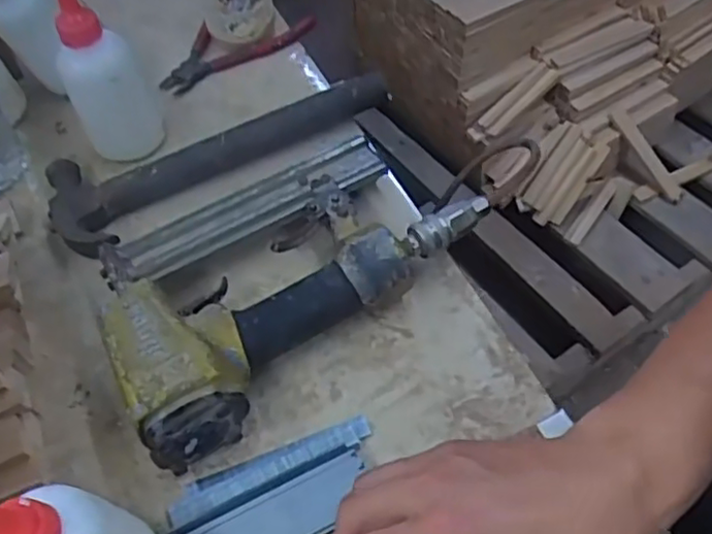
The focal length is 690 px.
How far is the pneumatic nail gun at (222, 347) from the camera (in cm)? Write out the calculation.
Edge pixels: (176, 474), (484, 197)
Physical size across the line of sight ≈ 28.2 cm
Apparent size = √((484 − 176)² + (474 − 197)²) = 414 px
Depth = focal length × physical size ÷ apparent size = 690 × 28.2 ÷ 414 = 47.0 cm
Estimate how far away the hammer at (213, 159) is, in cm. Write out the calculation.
Edge pixels: (50, 185), (388, 92)
Physical size across the line of sight ≈ 27.3 cm
Apparent size = √((388 − 50)² + (185 − 92)²) = 351 px
Depth = focal length × physical size ÷ apparent size = 690 × 27.3 ÷ 351 = 53.7 cm
